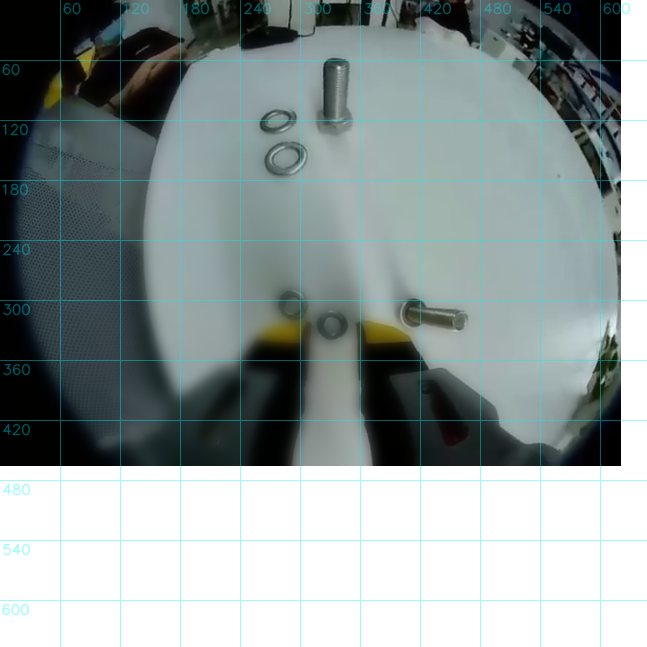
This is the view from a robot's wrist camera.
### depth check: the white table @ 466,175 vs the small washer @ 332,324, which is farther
The white table

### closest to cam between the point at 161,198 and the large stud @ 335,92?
The large stud @ 335,92

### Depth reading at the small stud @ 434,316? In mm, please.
Approx. 86 mm

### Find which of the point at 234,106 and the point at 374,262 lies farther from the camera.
The point at 234,106

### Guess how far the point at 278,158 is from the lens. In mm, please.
Approx. 164 mm

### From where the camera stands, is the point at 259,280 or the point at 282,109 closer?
The point at 259,280

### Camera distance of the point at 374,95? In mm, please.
Approx. 191 mm

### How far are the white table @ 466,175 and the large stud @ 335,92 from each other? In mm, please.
Approx. 142 mm

